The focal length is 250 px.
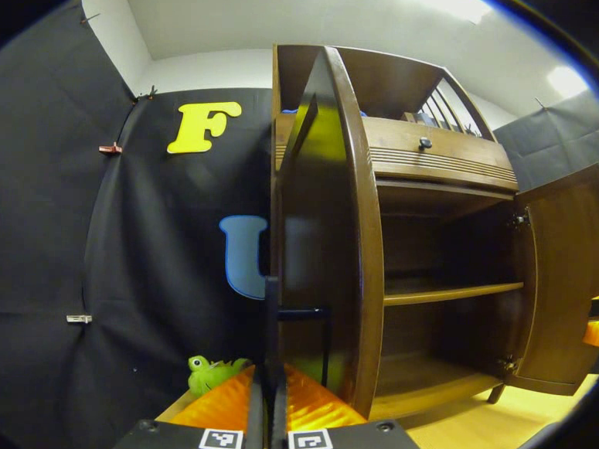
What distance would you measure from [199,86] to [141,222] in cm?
84.2

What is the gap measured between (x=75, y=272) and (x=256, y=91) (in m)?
1.147

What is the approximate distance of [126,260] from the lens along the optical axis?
2.307ft

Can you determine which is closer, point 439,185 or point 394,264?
point 439,185

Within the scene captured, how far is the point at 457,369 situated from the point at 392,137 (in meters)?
0.705

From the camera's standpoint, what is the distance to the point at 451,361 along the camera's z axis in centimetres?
55.2

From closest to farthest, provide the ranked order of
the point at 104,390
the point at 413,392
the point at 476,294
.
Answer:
the point at 476,294 < the point at 413,392 < the point at 104,390

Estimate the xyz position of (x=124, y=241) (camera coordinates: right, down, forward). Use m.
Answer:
(-0.614, 0.055, 0.716)

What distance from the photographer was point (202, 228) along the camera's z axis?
80.5 centimetres

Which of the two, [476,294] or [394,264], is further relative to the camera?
[394,264]

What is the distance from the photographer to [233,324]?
0.767 meters

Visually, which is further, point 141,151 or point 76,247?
point 141,151

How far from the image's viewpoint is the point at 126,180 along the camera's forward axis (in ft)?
2.493

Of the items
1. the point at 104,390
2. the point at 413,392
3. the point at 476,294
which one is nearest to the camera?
the point at 476,294

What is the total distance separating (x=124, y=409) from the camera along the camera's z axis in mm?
510

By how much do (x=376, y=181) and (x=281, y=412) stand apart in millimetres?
423

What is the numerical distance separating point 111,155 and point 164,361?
0.931 m

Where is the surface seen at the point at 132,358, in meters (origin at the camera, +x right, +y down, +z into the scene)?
(-0.589, 0.537, 0.611)

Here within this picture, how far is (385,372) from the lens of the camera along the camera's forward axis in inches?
22.57

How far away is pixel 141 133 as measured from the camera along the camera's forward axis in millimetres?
833

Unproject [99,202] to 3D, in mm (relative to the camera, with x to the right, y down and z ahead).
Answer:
(-715, -112, 680)

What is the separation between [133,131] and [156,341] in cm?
97.5

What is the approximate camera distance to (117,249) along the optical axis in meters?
0.695
